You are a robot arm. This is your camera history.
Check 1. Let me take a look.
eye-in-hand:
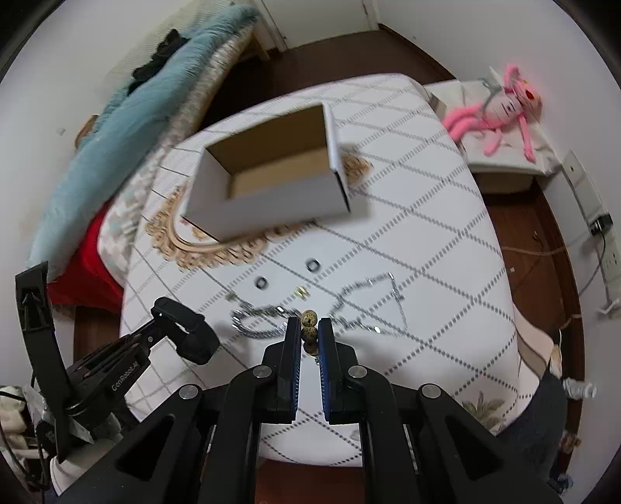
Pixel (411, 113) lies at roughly 27.5 cm from the camera.
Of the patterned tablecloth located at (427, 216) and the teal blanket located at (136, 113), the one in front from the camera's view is the patterned tablecloth.
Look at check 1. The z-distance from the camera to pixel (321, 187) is 21.3 cm.
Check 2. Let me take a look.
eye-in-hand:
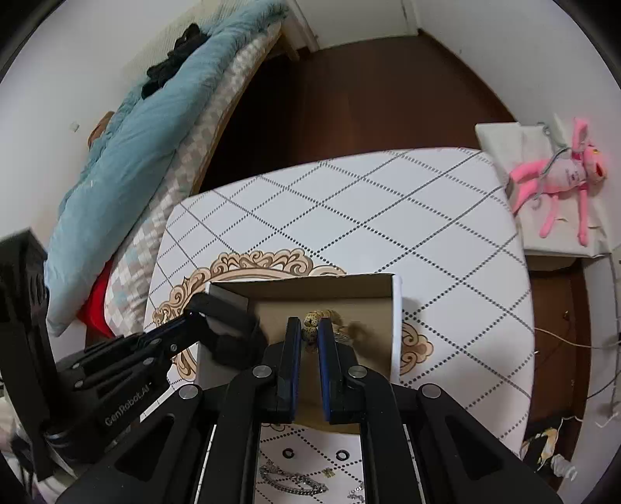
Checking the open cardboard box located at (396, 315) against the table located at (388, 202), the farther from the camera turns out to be the table.
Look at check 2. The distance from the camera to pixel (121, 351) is 13.5 cm.
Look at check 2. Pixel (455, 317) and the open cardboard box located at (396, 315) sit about 9.2 cm from each other.
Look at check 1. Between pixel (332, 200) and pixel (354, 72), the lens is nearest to pixel (332, 200).
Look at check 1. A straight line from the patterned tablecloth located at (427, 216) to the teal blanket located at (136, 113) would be 71.5 cm long.
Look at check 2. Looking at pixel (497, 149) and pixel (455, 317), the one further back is pixel (497, 149).
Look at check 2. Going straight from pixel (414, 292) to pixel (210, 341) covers 19.5 cm.
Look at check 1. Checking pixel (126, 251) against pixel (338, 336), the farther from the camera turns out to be pixel (126, 251).
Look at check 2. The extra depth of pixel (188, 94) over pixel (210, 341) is 28.6 cm.
